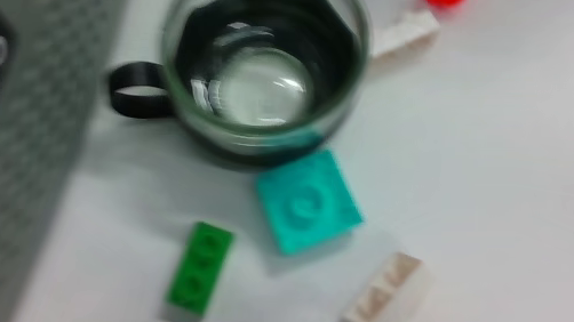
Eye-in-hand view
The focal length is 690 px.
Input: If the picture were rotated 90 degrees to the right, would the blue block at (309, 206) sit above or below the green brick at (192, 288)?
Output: Below.
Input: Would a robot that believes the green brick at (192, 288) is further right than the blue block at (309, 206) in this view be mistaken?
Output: Yes.
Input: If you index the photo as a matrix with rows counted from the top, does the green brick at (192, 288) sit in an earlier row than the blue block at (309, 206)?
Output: No.
